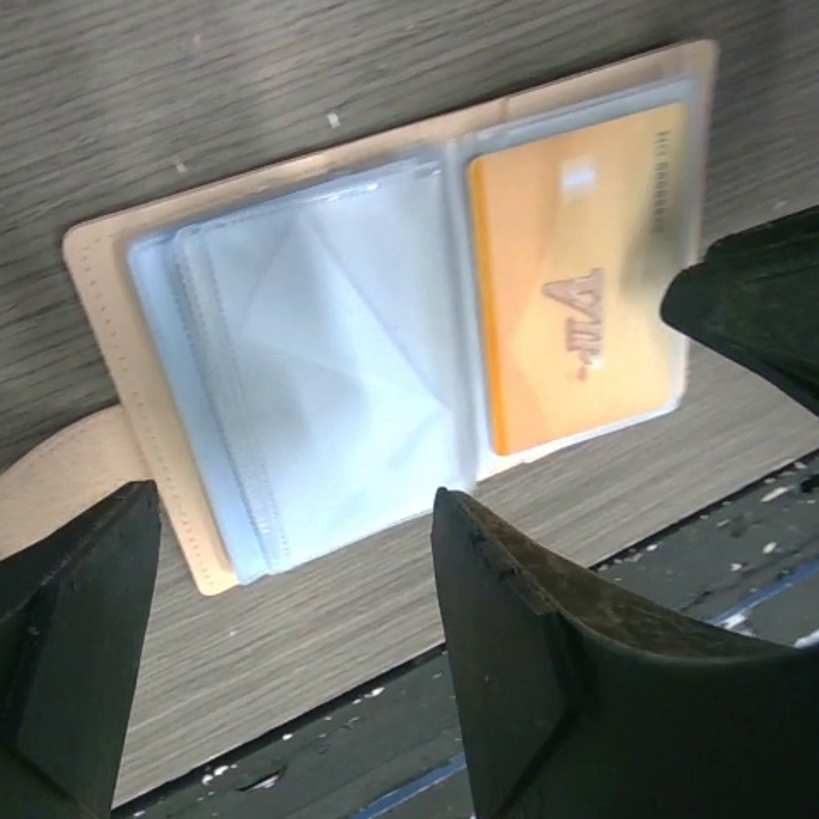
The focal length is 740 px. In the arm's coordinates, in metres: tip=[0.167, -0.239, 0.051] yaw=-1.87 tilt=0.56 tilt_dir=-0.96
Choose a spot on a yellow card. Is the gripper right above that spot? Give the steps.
Yellow card: at (574, 191)
Going straight down, the gripper lands at: (238, 428)
Offset right in the image ~ 0.084 m
Offset up in the image ~ 0.053 m
Image right, in the arm's axes = (cos(yaw), sin(yaw)) = (cos(-1.87), sin(-1.87)) = (-0.295, -0.956)
Image up, in the arm's axes = (-sin(yaw), cos(yaw)) = (0.956, -0.295)
Move = offset right * image right + offset up * image up = 0.084 * (-0.295, -0.956) + 0.053 * (0.956, -0.295) = (0.026, -0.096) m
Target = tip + move = (0.167, -0.239) + (0.026, -0.096) = (0.193, -0.335) m
Distance to move = sqrt(0.026**2 + (-0.096)**2) = 0.099 m
Lined up (within 0.02 m)? 0.099 >= 0.02, so no
